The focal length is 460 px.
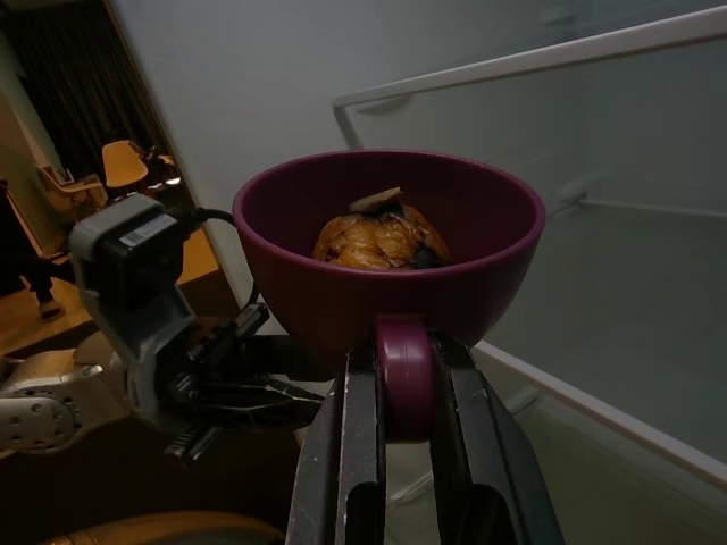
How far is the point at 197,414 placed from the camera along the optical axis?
0.24m

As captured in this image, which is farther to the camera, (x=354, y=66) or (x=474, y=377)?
(x=354, y=66)

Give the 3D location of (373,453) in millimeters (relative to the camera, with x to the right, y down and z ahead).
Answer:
(2, 28, 70)

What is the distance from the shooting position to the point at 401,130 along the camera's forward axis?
41.9 cm

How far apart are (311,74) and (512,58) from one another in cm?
21.7

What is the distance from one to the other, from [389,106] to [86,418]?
0.33 metres

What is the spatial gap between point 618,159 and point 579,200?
2.34 inches

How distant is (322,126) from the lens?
389 mm

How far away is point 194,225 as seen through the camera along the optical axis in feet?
0.82

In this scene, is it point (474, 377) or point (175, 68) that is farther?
point (175, 68)

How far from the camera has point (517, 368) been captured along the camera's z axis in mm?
297

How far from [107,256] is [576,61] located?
216 millimetres

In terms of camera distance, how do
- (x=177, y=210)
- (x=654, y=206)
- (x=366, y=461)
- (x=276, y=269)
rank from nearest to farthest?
(x=366, y=461), (x=276, y=269), (x=177, y=210), (x=654, y=206)

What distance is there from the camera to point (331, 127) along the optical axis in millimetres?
393

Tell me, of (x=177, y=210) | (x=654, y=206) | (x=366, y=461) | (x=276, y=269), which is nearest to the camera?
(x=366, y=461)

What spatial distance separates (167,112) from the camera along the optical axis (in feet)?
1.12

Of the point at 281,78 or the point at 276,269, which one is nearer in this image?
the point at 276,269

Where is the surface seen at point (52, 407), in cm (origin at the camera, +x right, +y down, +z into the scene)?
(-19.3, 8.7, 28.5)

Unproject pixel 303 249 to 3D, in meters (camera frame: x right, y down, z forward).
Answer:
(-0.024, -0.007, 0.184)

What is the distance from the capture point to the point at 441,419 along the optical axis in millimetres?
81

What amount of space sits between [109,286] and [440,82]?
19.6 cm

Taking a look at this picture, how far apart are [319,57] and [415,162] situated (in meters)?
0.23

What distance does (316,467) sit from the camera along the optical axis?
0.07 metres
